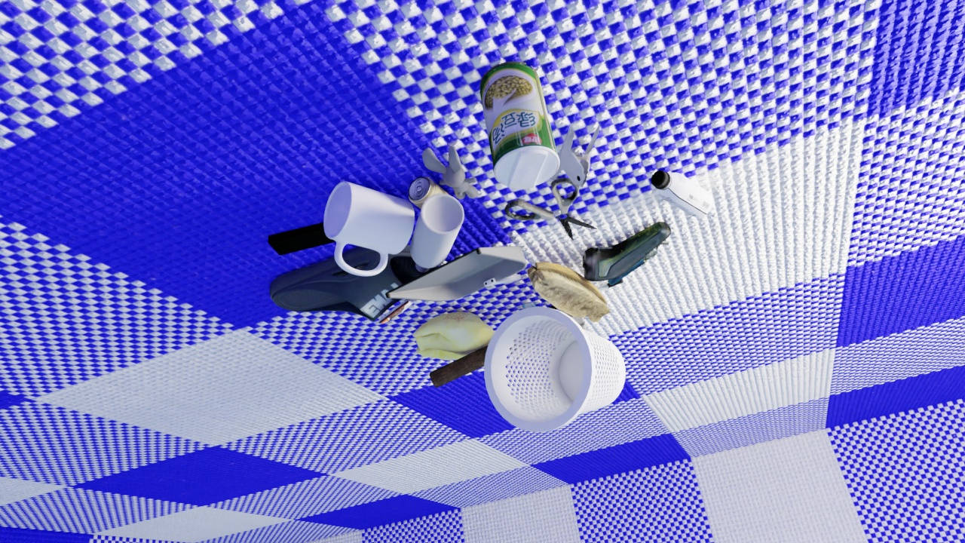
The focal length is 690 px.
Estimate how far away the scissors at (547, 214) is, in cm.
98.1
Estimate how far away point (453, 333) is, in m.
1.24
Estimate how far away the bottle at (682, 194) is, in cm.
95.3
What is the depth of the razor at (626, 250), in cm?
107.7
